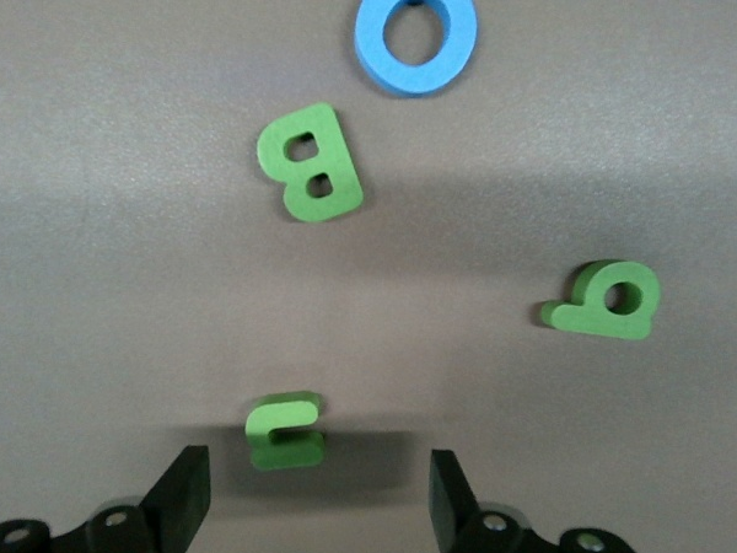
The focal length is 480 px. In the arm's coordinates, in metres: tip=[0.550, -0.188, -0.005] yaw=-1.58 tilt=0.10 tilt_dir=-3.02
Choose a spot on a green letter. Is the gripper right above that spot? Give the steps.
Green letter: pixel (316, 122)
Going straight down, the gripper lands at: (319, 476)
Gap right in the image ≈ 0.003 m
Gap up in the image ≈ 0.116 m
Image right, in the arm's axes = (cos(yaw), sin(yaw)) = (cos(-1.58), sin(-1.58)) = (-0.009, -1.000)
Image up, in the arm's axes = (-sin(yaw), cos(yaw)) = (1.000, -0.009)
Move = gap right * image right + gap up * image up = 0.003 * (-0.009, -1.000) + 0.116 * (1.000, -0.009) = (0.116, -0.004) m
Target = tip + move = (0.550, -0.188) + (0.116, -0.004) = (0.666, -0.192) m
Length of the move = sqrt(0.116^2 + (-0.004)^2) = 0.116 m
Lined up (within 0.02 m)? 0.116 >= 0.02, so no
